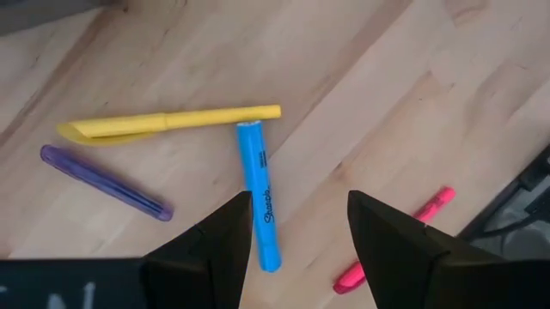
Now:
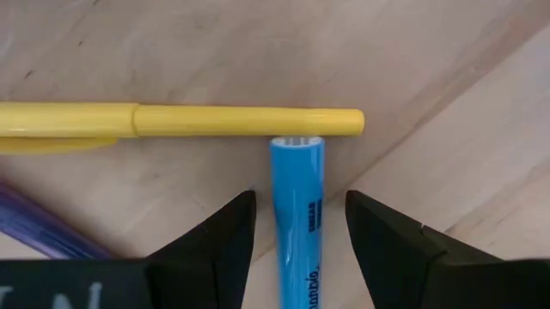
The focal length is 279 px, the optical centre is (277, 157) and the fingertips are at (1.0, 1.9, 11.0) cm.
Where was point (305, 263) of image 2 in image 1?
[261, 186]
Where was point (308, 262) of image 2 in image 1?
[263, 185]
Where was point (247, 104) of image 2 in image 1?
[221, 108]
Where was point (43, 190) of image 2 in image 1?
[114, 165]
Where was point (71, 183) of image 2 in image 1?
[129, 159]
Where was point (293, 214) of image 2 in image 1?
[251, 159]
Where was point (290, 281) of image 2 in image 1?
[254, 198]
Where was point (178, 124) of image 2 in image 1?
[187, 121]
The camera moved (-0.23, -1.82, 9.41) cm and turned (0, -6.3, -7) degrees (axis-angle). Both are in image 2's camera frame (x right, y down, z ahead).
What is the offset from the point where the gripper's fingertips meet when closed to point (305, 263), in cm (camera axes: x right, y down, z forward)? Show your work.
Same point in image 1: (261, 186)
Lens distortion: small
With the camera's turn undone = (261, 186) rotated by (0, 6.3, 7) degrees = (288, 186)
Disparity in y = 186 − 263 = -77 px
Pixels from centre = 186 − 157 = 29 px
Depth = (focal length × move down − pixels from centre × move ahead) / disparity = (279 × (-1.82) − 29 × 9.41) / (-77) = (-507.78 − 272.89) / (-77) = -780.67 / (-77) = 10.1 cm
Right of the camera = (x − centre x) × depth / focal length = (305 − 277) × 10.1 / 279 = 1.0 cm
Down from the camera = (y − centre y) × depth / focal length = (263 − 157) × 10.1 / 279 = 3.8 cm
Offset = (right, down, depth) − fingertips = (1.0, 3.8, 10.1) − (1.0, 1.9, 11.0) = (0.0, 1.9, -0.9) cm
Between the fingers? maybe
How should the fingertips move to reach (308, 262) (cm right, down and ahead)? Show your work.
Same point in image 1: (263, 185)
Lens distortion: small
With the camera's turn undone = (263, 185) rotated by (0, 6.3, 7) degrees = (290, 185)
Disparity in y = 185 − 262 = -77 px
Pixels from centre = 185 − 157 = 28 px
Depth = (focal length × move down − pixels from centre × move ahead) / disparity = (279 × (-1.82) − 28 × 9.41) / (-77) = (-507.78 − 263.48) / (-77) = -771.26 / (-77) = 10.0 cm
Right of the camera = (x − centre x) × depth / focal length = (308 − 277) × 10.0 / 279 = 1.1 cm
Down from the camera = (y − centre y) × depth / focal length = (262 − 157) × 10.0 / 279 = 3.8 cm
Offset = (right, down, depth) − fingertips = (1.1, 3.8, 10.0) − (1.0, 1.9, 11.0) = (0.1, 1.9, -1.0) cm
Between the fingers? maybe
